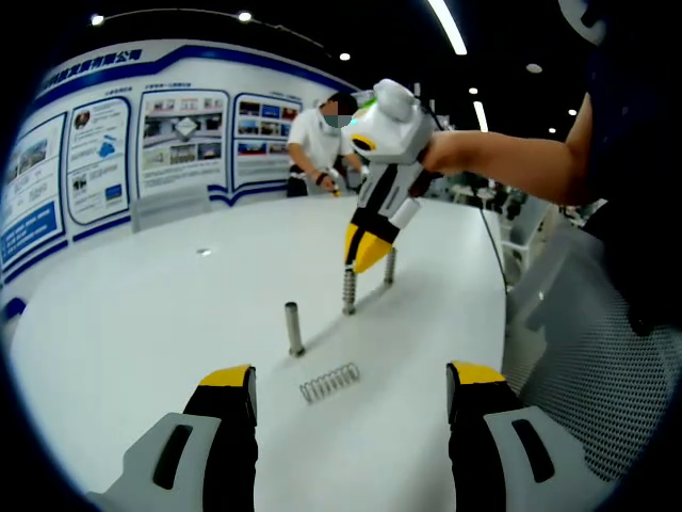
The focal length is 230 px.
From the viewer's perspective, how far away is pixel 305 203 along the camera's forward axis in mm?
1137

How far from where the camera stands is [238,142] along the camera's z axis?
1927mm

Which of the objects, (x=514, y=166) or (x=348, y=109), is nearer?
(x=514, y=166)

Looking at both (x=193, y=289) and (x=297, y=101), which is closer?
(x=193, y=289)

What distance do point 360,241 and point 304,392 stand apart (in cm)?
17.0

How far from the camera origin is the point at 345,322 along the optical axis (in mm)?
264

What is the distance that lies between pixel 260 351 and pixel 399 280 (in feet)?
0.817

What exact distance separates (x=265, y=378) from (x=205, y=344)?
0.090 m

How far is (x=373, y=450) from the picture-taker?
12.0 centimetres

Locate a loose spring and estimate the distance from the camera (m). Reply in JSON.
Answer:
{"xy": [328, 381], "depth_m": 0.181}

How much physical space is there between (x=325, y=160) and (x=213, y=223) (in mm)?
891

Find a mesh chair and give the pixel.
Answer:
[598, 362]

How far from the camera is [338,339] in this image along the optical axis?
235 mm

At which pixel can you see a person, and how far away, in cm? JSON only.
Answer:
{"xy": [320, 145], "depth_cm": 129.3}

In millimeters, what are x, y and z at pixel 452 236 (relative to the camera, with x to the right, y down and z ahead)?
(334, -81, 655)

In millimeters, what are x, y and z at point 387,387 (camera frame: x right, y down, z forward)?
(36, 111, 176)

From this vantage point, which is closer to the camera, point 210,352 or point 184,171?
point 210,352

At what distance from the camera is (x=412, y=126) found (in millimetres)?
178

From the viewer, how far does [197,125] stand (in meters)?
1.494

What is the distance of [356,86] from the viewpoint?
2937 mm
